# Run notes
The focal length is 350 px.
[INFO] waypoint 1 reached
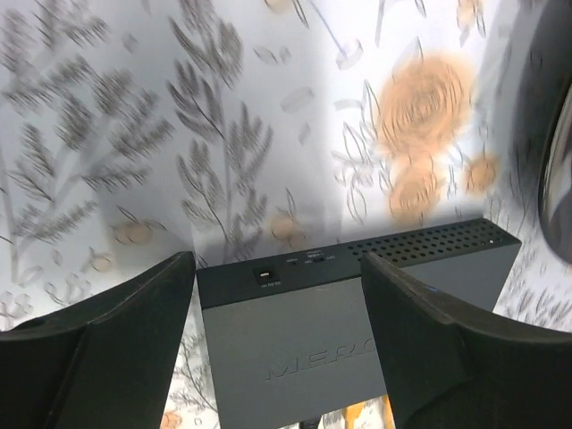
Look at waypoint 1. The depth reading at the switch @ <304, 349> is 16 cm.
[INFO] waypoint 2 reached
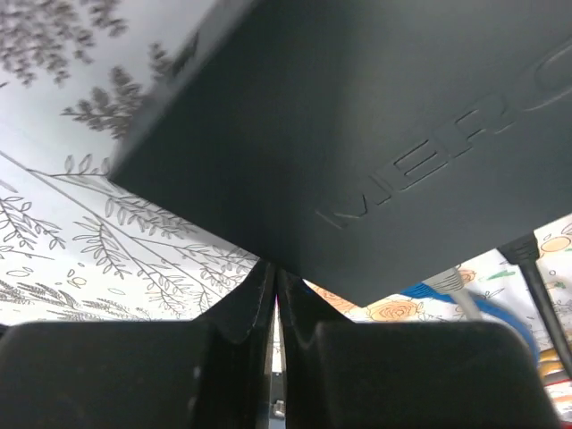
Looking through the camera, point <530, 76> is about 6 cm away.
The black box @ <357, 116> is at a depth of 7 cm.
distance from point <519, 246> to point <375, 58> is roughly 10 cm
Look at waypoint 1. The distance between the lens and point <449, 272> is 16 cm.
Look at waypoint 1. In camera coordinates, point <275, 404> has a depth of 18 cm.
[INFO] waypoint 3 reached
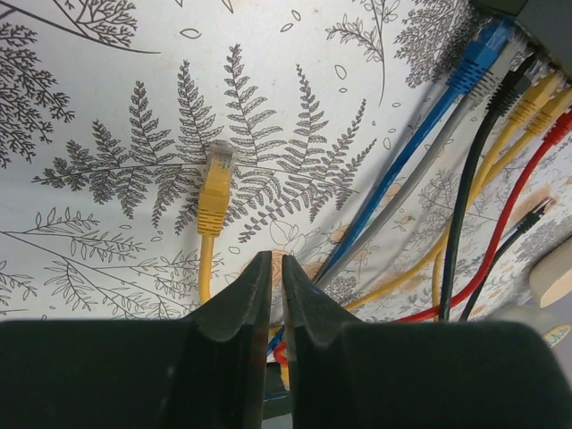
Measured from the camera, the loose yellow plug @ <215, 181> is 15 cm away.
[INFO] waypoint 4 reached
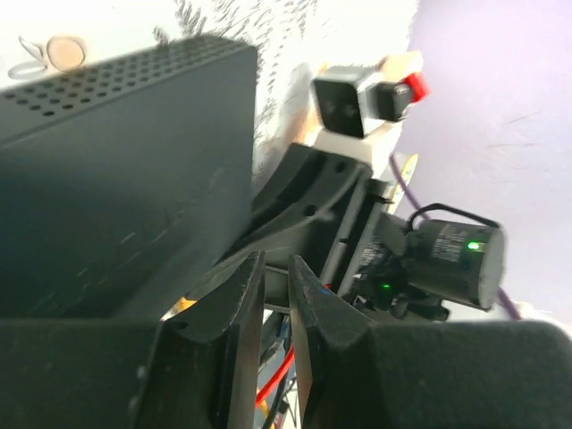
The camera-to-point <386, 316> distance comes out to 31 cm.
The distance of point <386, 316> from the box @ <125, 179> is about 27 cm.
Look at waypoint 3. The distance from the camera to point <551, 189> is 34 cm.
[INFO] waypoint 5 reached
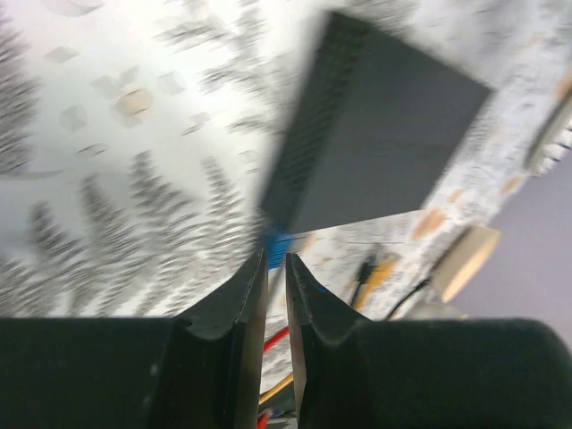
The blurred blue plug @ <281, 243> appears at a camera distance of 22 cm.
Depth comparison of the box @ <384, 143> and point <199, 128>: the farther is the box @ <384, 143>.
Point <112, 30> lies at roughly 10 cm from the camera.
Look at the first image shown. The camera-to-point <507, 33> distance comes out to 14 cm.
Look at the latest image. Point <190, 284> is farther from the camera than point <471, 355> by 16 cm.
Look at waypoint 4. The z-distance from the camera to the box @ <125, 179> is 11 cm.
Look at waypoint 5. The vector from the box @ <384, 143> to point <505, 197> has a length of 57 cm.
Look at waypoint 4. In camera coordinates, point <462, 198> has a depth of 65 cm.
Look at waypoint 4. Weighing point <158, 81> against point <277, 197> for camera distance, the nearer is point <158, 81>.
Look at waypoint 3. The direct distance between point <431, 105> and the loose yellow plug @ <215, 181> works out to 13 cm.
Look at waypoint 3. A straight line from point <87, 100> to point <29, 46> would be 2 cm long.
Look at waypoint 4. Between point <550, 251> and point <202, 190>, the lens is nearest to point <202, 190>.
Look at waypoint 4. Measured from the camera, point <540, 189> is 57 cm away.
